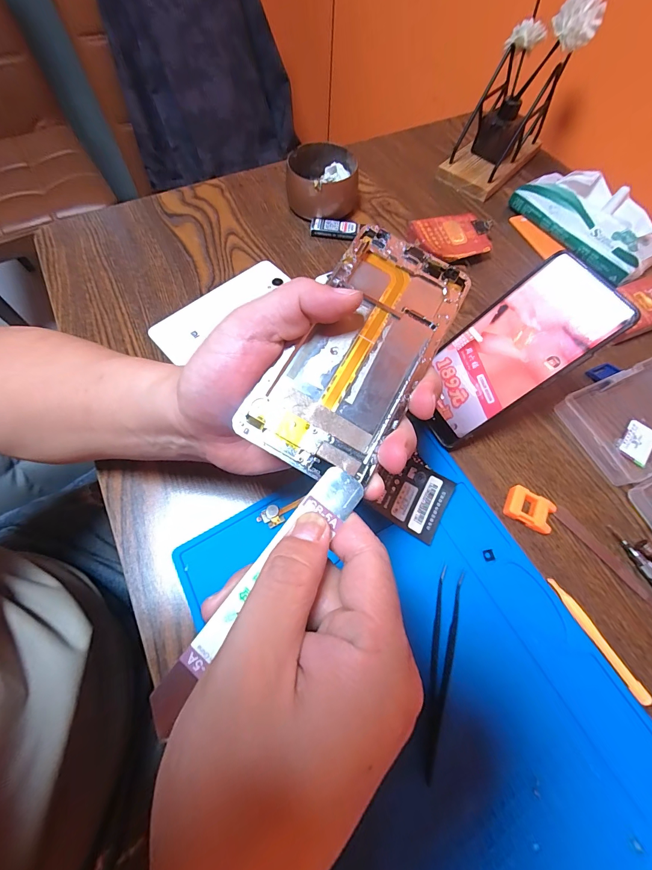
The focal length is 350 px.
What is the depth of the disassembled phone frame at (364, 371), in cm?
18.2
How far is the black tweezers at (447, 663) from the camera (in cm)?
23.3
